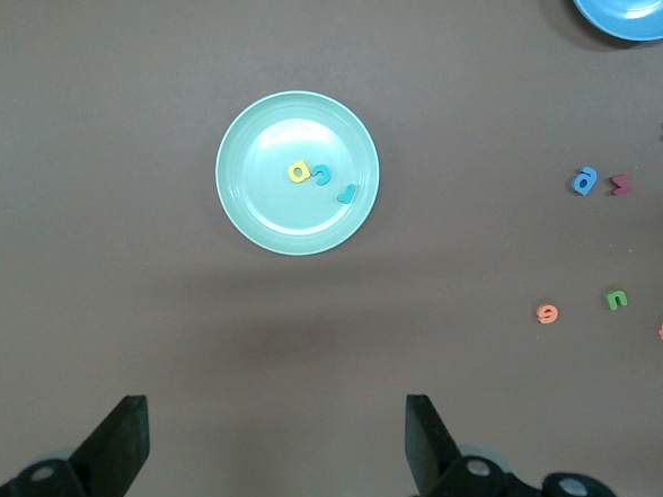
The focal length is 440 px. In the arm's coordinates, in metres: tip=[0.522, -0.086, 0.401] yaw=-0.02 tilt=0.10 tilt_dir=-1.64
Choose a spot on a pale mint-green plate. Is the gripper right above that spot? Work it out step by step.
Pale mint-green plate: at (288, 216)
Where the gripper would land: (298, 228)
Error right in the picture ≈ -0.013 m
Error up in the picture ≈ 0.015 m
Picture right, in the arm's axes = (cos(yaw), sin(yaw)) = (cos(-0.02), sin(-0.02)) = (1.000, -0.020)
Picture up, in the arm's axes = (-sin(yaw), cos(yaw)) = (0.020, 1.000)
Move = error right × picture right + error up × picture up = -0.013 × (1.000, -0.020) + 0.015 × (0.020, 1.000) = (-0.013, 0.015) m
Target = tip + move = (0.522, -0.086) + (-0.013, 0.015) = (0.509, -0.071) m
Length of the move = √((-0.013)² + 0.015²) = 0.01985 m
Lined up (within 0.02 m)? 0.01985 < 0.02, so yes
